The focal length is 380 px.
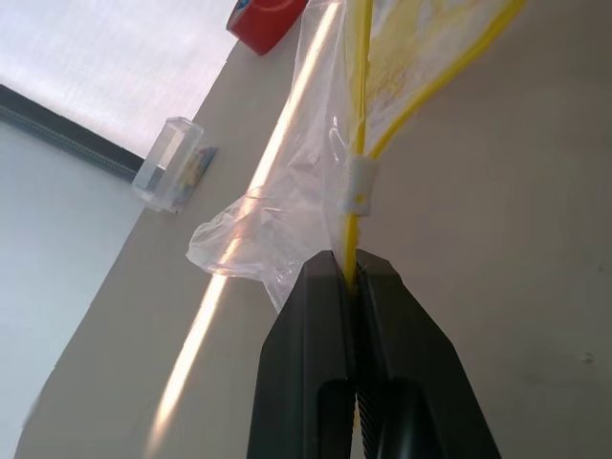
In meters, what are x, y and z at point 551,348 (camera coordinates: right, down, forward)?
(0.061, 0.028, 0.091)

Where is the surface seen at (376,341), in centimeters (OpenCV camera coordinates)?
(1.2, 1.9, 6.5)

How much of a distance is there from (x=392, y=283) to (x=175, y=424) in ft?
0.712

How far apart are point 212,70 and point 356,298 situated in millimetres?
814

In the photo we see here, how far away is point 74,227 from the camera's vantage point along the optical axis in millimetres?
785

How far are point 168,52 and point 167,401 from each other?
27.55 inches

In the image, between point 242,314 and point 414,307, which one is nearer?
point 414,307

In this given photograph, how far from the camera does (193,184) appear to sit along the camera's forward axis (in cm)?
41.5

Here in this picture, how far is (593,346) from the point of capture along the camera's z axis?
0.280 ft

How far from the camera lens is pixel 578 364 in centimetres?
8.6

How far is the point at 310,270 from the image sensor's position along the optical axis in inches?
3.13

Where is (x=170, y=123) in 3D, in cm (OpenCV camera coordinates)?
(-16.1, -13.2, 44.7)

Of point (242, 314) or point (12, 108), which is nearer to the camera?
point (242, 314)

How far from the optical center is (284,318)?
72 mm

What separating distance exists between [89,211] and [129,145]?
16.4cm

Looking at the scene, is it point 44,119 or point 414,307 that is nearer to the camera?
point 414,307

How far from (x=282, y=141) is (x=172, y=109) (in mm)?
616

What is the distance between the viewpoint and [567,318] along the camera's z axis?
92mm

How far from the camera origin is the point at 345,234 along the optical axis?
0.270 ft

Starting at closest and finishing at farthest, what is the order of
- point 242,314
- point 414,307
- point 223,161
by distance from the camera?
point 414,307 → point 242,314 → point 223,161

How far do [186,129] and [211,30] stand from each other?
459 mm

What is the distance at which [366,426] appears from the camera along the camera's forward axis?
0.071 meters

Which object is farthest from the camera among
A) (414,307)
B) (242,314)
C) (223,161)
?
(223,161)
